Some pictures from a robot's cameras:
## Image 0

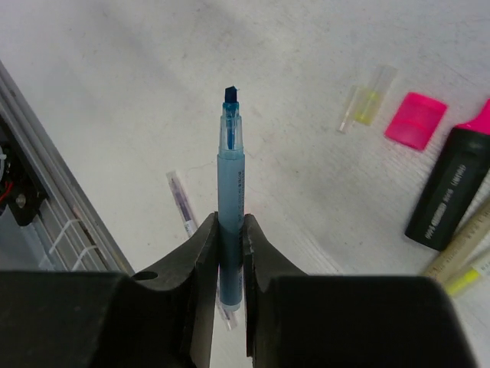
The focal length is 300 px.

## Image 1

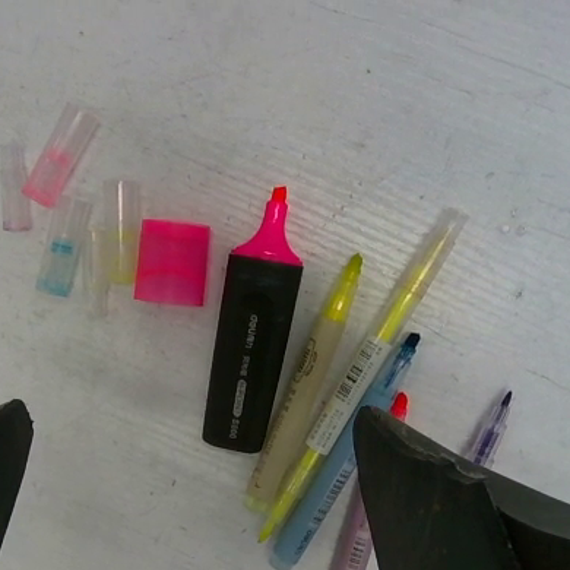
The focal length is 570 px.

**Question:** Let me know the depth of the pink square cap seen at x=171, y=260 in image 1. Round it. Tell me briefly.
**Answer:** Estimated at 0.21 metres.

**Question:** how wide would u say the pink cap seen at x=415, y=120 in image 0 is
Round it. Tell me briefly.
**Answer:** It's about 0.03 metres across.

